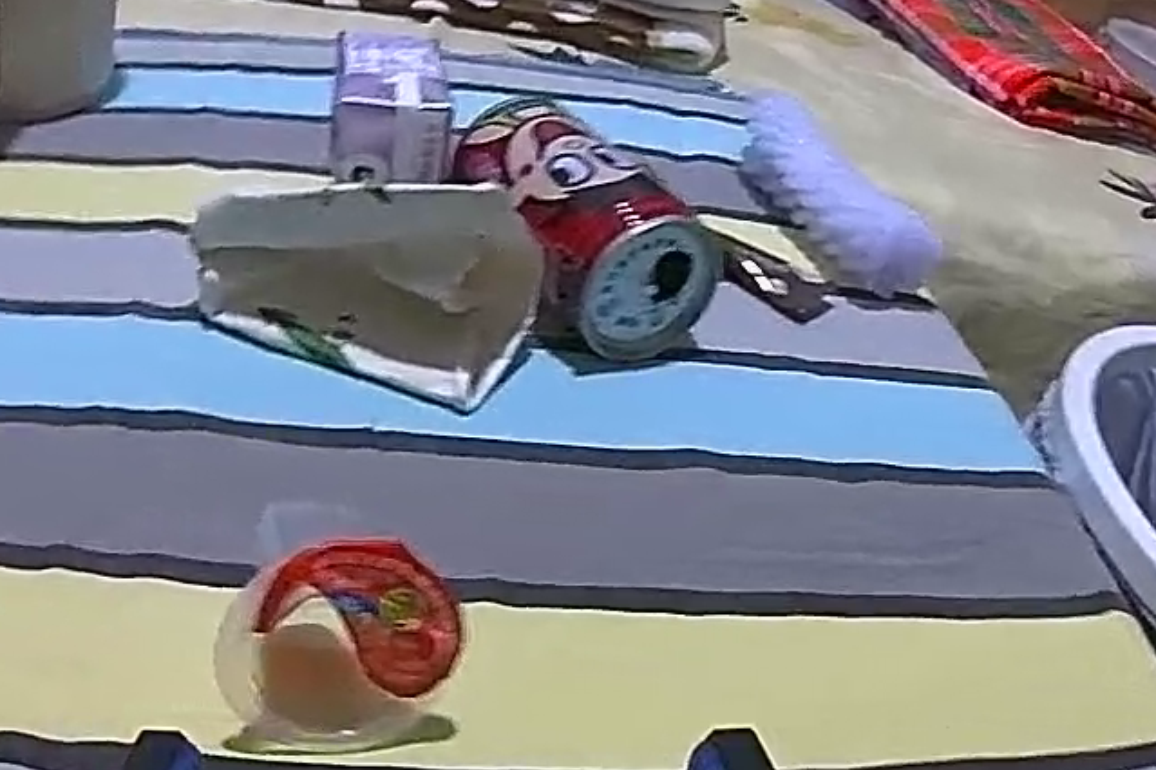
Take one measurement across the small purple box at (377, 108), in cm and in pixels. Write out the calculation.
True size ≈ 3.8 cm
Opposite edges: (332, 106), (453, 112)
Size in pixels = √((453 − 332)² + (112 − 106)²) = 121 px
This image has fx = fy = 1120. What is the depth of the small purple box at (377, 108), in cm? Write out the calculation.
Distance from the camera = focal length × true size ÷ size in pixels = 1120 × 3.8 ÷ 121 = 35.2 cm
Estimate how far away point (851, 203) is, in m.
0.376
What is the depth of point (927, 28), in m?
0.932
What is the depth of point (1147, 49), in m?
1.066
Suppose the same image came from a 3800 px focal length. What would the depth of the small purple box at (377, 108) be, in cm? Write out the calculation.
Distance from the camera = focal length × true size ÷ size in pixels = 3800 × 3.8 ÷ 121 = 119.3 cm
